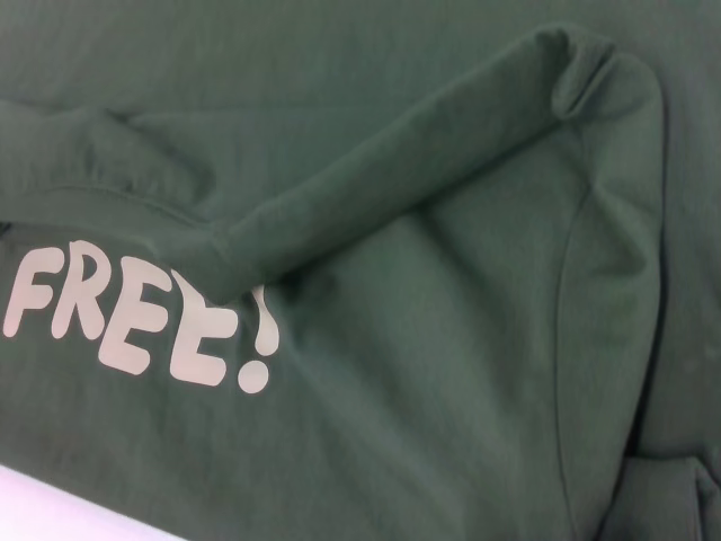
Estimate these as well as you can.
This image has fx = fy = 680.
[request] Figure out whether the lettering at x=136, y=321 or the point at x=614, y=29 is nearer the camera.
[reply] the point at x=614, y=29
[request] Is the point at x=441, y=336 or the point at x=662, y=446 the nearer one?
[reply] the point at x=662, y=446
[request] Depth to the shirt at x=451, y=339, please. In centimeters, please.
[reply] approx. 23.5 centimetres
